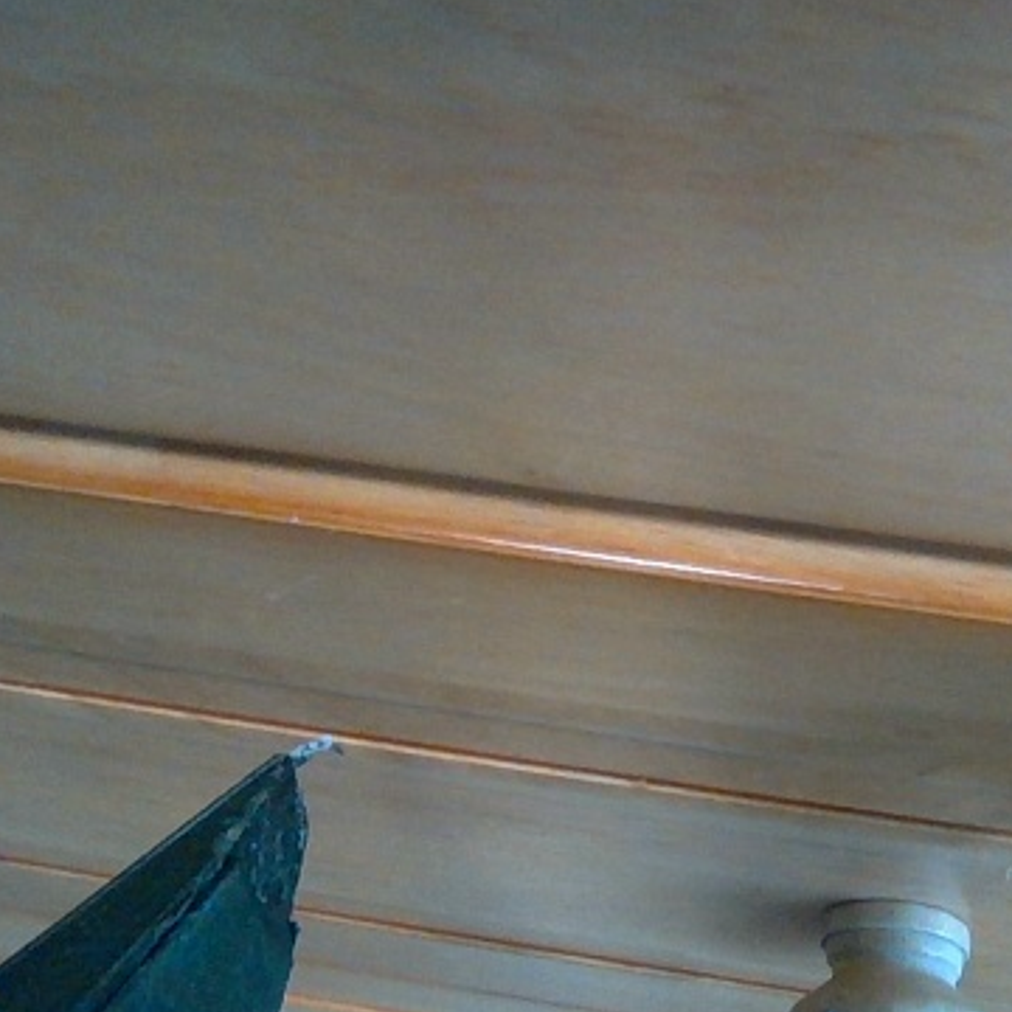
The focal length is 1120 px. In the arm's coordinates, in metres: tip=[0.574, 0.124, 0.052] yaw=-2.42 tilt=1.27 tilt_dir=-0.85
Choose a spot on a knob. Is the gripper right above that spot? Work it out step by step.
Knob: pixel (892, 1007)
Where the gripper would land: (735, 781)
Error right in the image: about 0.019 m
Error up in the image: about -0.006 m
Image right, in the arm's axes = (cos(yaw), sin(yaw)) = (cos(-2.42), sin(-2.42)) = (-0.751, -0.661)
Image up, in the arm's axes = (-sin(yaw), cos(yaw)) = (0.661, -0.751)
Move = error right * image right + error up * image up = 0.019 * (-0.751, -0.661) + (-0.006) * (0.661, -0.751) = (-0.018, -0.008) m
Goal = tip + move = (0.574, 0.124) + (-0.018, -0.008) = (0.556, 0.116) m
Distance to move = sqrt((-0.018)^2 + (-0.008)^2) = 0.01970 m
Lined up (within 0.02 m)? 0.01970 < 0.02, so yes
